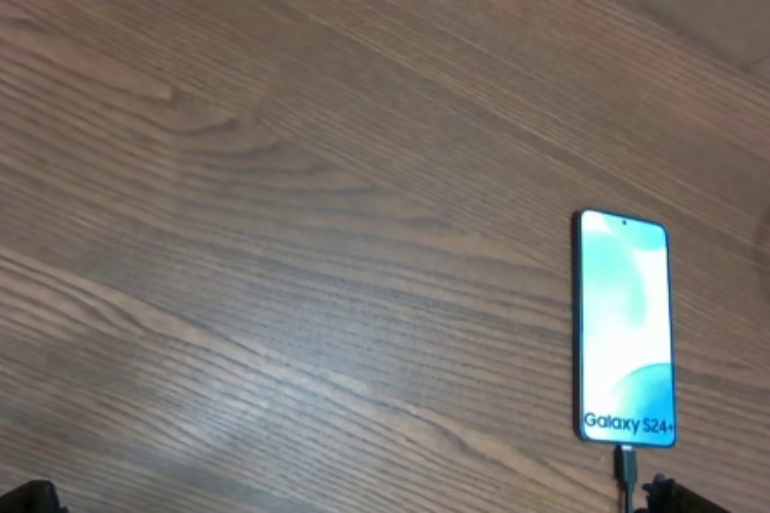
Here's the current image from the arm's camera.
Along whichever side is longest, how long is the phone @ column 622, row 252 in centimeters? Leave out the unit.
15.7

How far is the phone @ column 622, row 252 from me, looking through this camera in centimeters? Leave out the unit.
39.0

